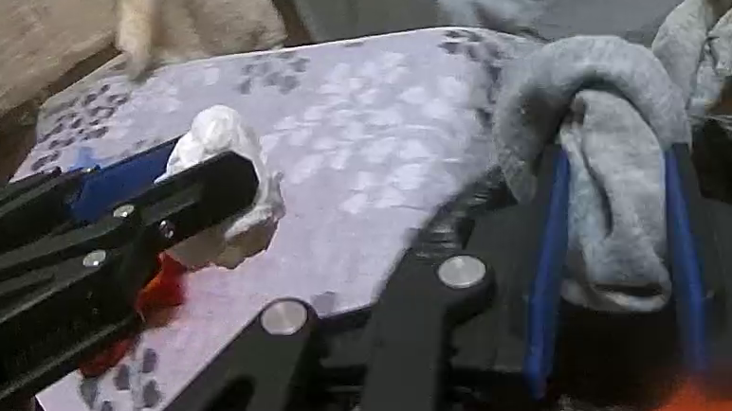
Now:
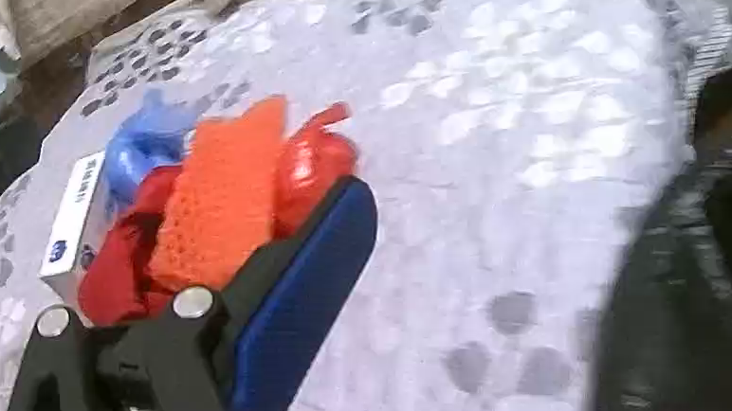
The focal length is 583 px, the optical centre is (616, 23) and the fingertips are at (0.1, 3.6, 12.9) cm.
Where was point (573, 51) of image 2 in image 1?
[398, 102]
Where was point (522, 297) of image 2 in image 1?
[330, 295]
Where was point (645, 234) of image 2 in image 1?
[411, 248]
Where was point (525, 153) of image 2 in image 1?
[349, 188]
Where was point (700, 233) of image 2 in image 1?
[452, 247]
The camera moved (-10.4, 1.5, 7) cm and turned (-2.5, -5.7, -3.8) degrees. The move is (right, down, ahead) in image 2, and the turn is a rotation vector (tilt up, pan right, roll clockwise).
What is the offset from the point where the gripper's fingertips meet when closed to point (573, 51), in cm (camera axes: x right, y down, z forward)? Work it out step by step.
Same point in image 1: (398, 102)
Lens distortion: too large to triangulate
Depth ≈ 38.8 cm
Right of the camera = (x − centre x) × depth ÷ focal length = (573 − 616) × 38.8 ÷ 583 = -2.9 cm
Down from the camera = (y − centre y) × depth ÷ focal length = (51 − 23) × 38.8 ÷ 583 = 1.9 cm
Offset = (right, down, depth) − fingertips = (-2.9, 1.9, 38.8) − (0.1, 3.6, 12.9) = (-3.0, -1.7, 25.9) cm
Between the fingers? no
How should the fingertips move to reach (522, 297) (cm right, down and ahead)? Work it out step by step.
Same point in image 1: (330, 295)
Lens distortion: too large to triangulate
Depth ≈ 23.4 cm
Right of the camera ≈ -4.1 cm
Down from the camera ≈ 12.1 cm
Offset = (right, down, depth) − fingertips = (-4.1, 12.1, 23.4) − (0.1, 3.6, 12.9) = (-4.2, 8.5, 10.5) cm
Between the fingers? no
